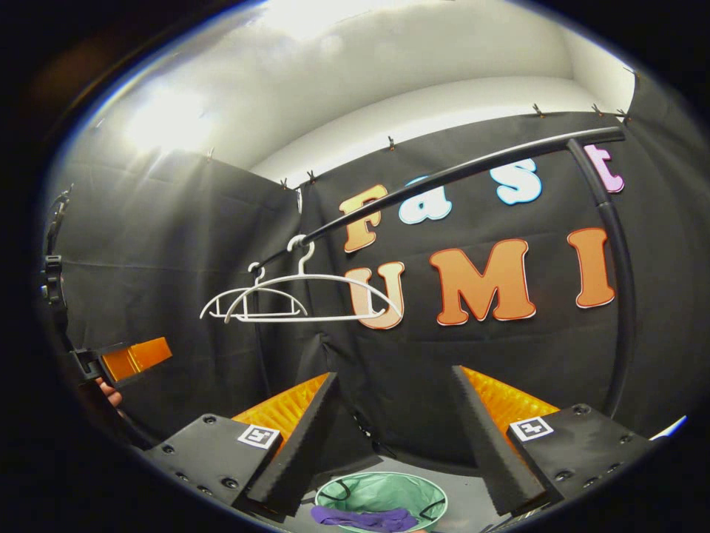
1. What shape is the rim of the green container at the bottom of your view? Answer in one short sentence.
Its rim looks oval from this angle.
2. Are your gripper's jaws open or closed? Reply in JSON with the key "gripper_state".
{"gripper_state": "open"}
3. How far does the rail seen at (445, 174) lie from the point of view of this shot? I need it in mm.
about 266 millimetres
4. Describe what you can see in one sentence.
Two white hangers hang from a black rail in front of a black curtain with colourful letters reading 'Fast UMI', while a green container holding purple fabric sits below, between the jaws of a gripper.
